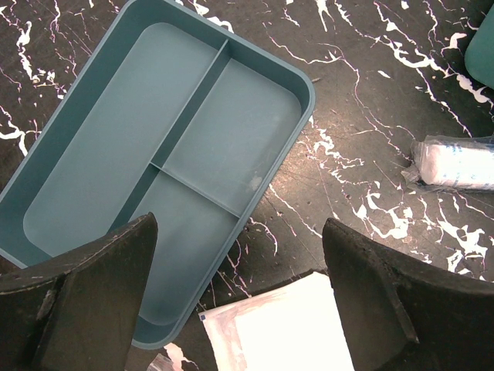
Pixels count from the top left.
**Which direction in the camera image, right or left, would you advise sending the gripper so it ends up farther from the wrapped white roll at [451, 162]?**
left

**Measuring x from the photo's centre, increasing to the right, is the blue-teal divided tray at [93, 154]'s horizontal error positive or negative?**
negative

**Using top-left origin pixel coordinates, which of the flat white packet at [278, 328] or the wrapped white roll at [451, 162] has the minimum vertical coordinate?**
the wrapped white roll

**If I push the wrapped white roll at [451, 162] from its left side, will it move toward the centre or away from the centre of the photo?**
away from the centre

